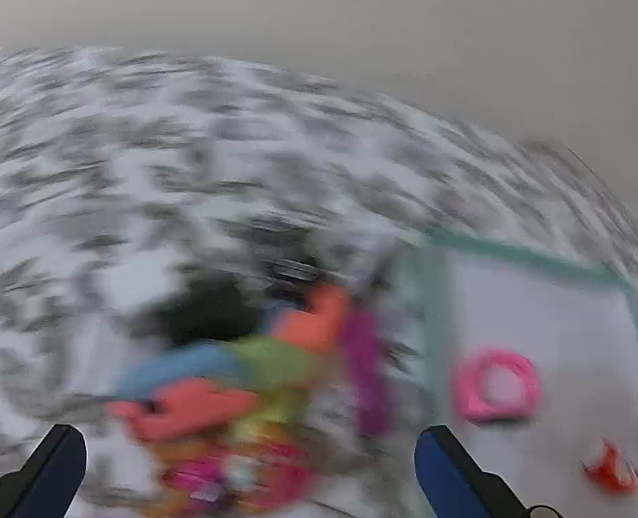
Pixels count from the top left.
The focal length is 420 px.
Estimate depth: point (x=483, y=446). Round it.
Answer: Approximately 0.23 meters
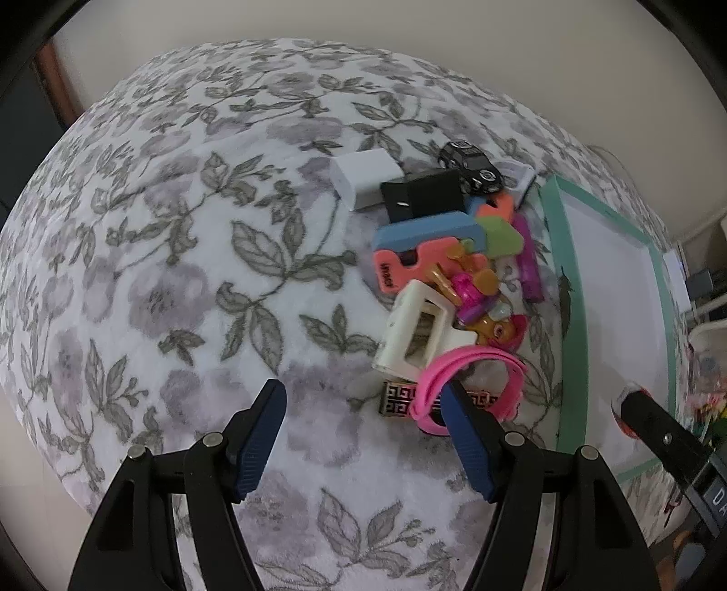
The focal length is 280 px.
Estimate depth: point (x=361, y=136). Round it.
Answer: Approximately 0.22 meters
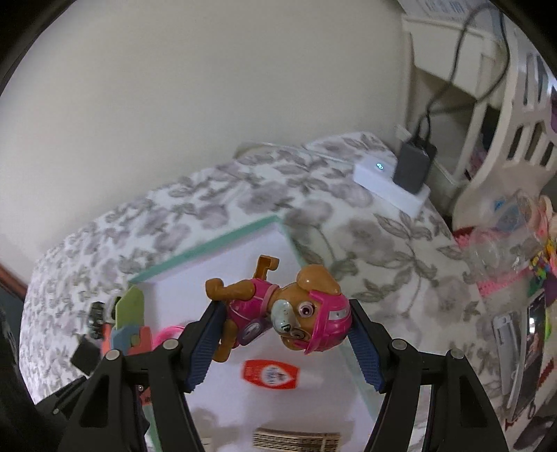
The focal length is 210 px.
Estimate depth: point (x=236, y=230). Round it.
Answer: Approximately 0.25 meters
